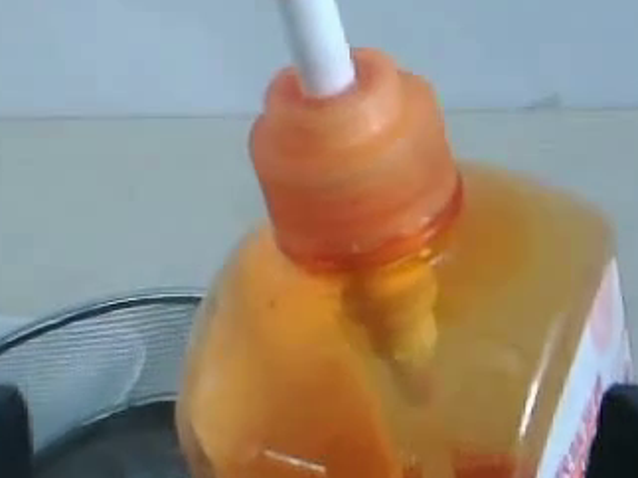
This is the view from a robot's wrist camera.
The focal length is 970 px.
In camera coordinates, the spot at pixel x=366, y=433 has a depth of 17.0 cm.
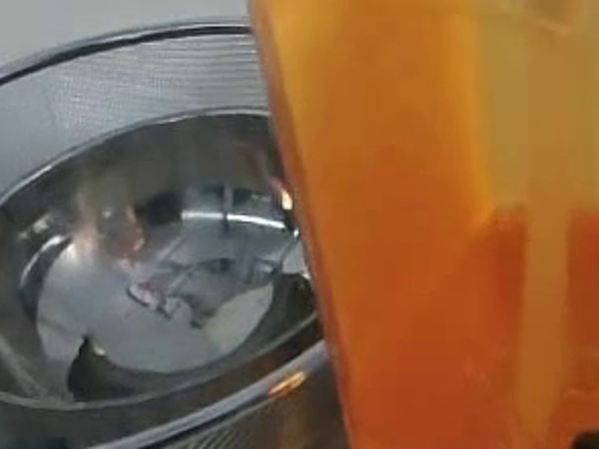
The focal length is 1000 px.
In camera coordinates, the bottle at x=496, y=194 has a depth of 15.6 cm.
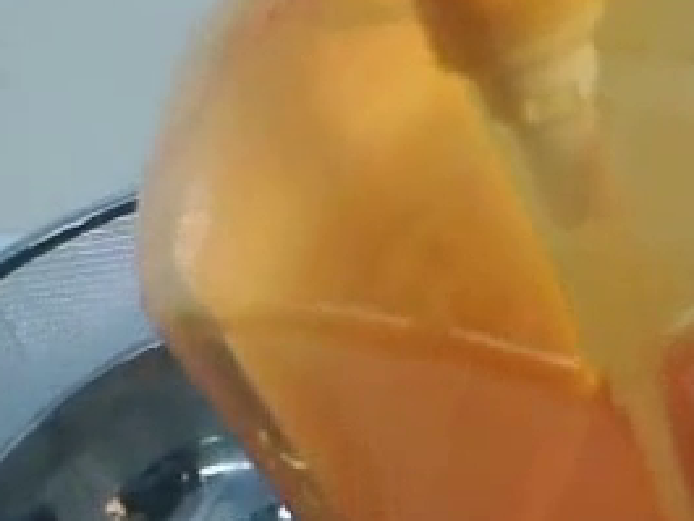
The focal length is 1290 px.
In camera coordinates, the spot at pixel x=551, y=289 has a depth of 11.0 cm.
